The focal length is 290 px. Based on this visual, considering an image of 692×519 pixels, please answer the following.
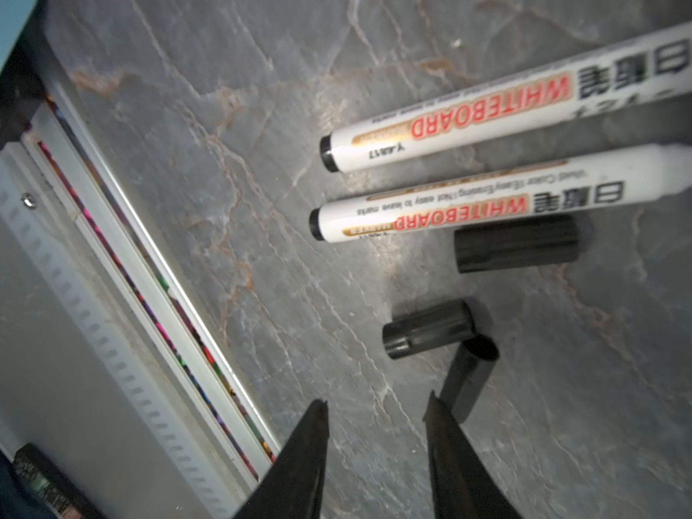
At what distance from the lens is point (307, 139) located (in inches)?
4.38

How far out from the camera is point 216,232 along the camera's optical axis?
15.0 centimetres

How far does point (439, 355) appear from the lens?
0.121 m

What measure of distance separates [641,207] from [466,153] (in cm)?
5.1

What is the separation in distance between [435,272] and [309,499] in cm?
7.5

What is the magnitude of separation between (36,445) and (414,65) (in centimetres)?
57.5

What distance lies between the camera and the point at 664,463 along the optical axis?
0.316ft

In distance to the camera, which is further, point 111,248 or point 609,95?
point 111,248

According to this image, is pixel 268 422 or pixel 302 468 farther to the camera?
pixel 268 422

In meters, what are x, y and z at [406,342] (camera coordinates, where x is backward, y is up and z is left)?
(-0.110, -0.030, -0.024)

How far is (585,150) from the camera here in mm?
75

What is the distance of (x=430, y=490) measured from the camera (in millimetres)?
152

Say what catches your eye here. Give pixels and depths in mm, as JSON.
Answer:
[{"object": "black caps", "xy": [430, 328], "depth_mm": 105}]

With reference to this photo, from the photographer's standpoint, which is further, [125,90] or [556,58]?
[125,90]

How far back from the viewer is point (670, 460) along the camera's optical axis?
3.74 inches

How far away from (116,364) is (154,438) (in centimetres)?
7.0

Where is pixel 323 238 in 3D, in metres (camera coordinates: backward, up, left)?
(-0.109, 0.008, 0.008)

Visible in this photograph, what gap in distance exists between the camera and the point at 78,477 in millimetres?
390
